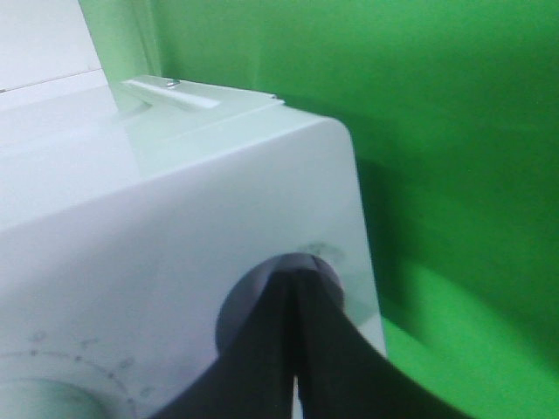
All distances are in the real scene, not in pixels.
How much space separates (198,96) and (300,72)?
0.046 m

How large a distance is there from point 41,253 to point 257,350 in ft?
0.141

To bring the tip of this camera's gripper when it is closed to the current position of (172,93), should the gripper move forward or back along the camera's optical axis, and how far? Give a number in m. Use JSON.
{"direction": "forward", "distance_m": 0.078}

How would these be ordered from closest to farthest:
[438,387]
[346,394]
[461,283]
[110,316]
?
[346,394] → [110,316] → [461,283] → [438,387]

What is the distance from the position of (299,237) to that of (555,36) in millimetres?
63

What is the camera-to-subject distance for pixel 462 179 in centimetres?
9.8

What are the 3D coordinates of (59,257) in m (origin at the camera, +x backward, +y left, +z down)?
(-0.081, 0.041, 0.012)

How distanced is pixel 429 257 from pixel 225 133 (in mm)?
63

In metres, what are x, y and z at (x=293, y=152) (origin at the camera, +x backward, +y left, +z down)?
(-0.099, -0.003, -0.009)

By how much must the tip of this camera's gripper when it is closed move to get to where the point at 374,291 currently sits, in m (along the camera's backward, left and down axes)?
(-0.002, -0.021, -0.013)

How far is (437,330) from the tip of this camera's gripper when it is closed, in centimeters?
4.1

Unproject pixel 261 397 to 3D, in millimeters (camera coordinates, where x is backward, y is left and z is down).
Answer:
(-66, 3, 31)

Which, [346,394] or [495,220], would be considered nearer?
[346,394]

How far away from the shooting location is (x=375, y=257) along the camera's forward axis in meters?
0.143

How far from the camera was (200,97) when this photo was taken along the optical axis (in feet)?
0.548

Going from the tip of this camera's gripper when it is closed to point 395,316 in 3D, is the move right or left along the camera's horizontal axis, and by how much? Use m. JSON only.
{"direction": "right", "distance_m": 0.033}

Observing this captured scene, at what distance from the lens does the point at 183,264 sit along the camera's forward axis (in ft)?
0.302

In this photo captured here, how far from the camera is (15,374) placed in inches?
3.24

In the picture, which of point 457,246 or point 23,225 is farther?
point 457,246

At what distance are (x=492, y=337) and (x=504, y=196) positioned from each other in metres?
0.038

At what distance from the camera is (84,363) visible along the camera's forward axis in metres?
0.087

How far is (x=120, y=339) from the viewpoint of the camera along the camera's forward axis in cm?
8.9

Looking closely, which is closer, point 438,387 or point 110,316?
point 110,316

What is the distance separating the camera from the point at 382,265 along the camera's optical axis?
14.0 centimetres

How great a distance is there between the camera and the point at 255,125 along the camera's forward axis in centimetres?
10.9

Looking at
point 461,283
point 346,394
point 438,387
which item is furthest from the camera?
point 438,387
